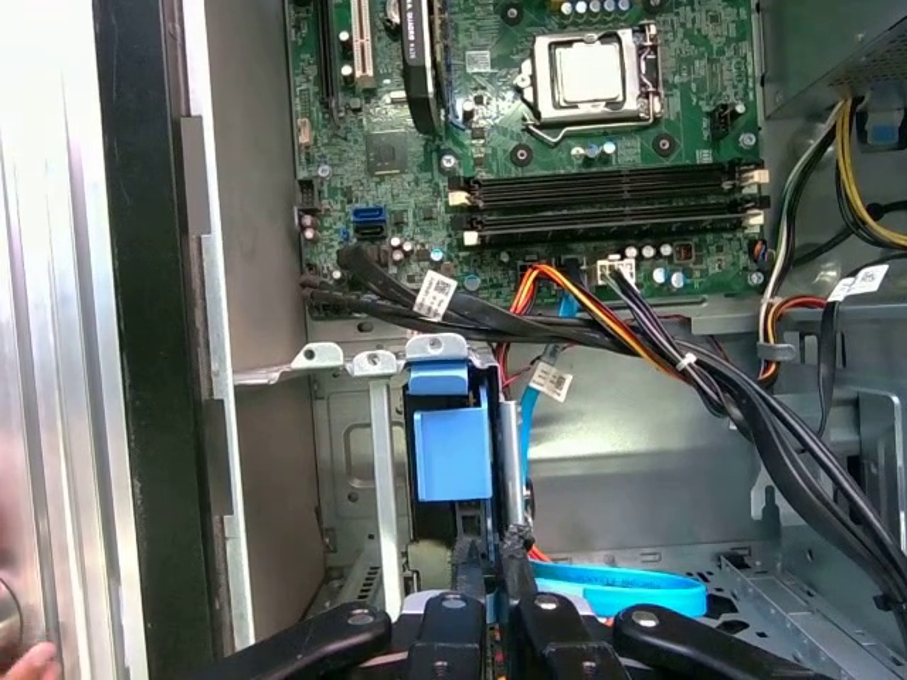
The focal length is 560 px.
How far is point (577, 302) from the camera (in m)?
0.27
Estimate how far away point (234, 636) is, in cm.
15.4
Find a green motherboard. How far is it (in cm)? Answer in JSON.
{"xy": [363, 156], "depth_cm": 30.0}
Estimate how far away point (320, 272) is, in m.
0.30
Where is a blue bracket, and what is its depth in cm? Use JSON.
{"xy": [451, 438], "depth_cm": 16.1}
